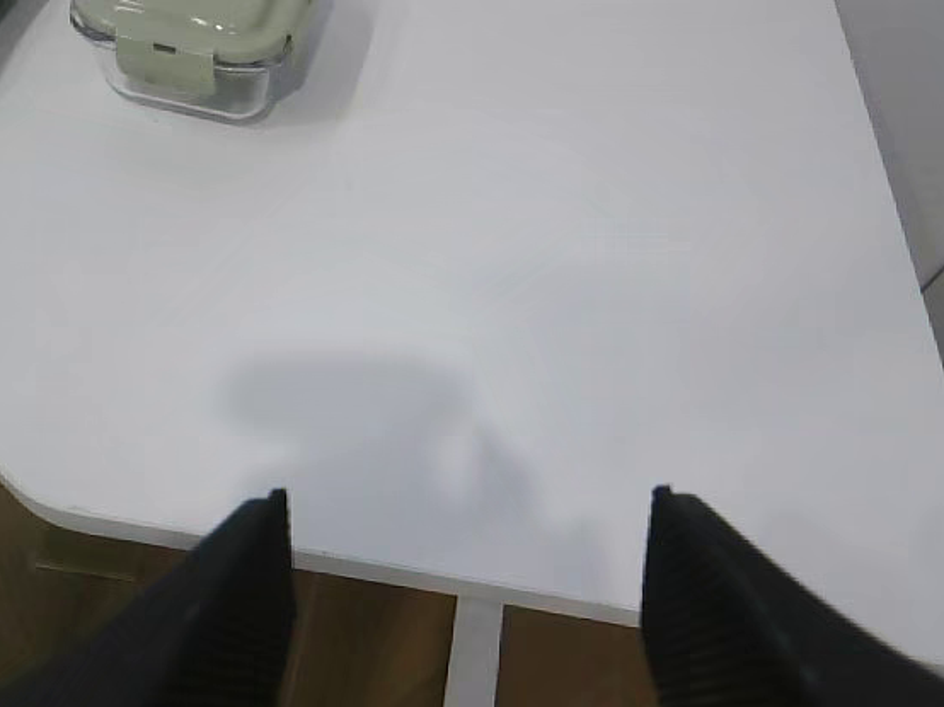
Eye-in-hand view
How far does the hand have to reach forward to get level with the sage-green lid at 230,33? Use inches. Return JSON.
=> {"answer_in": 12.9}
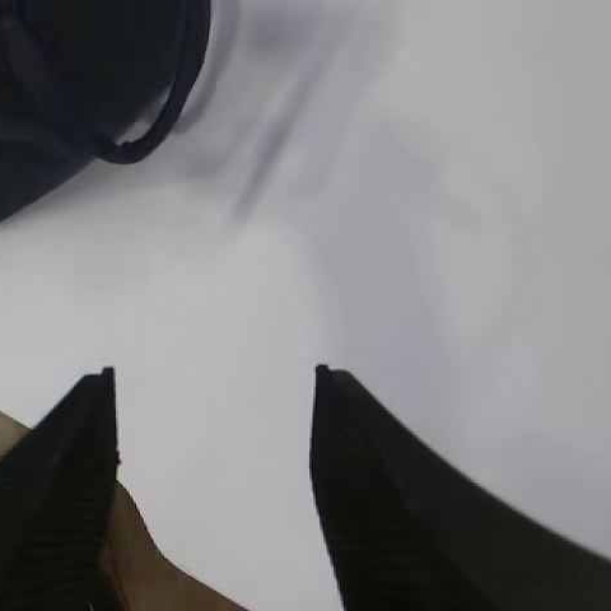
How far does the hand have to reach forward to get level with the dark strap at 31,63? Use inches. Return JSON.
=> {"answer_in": 7.9}
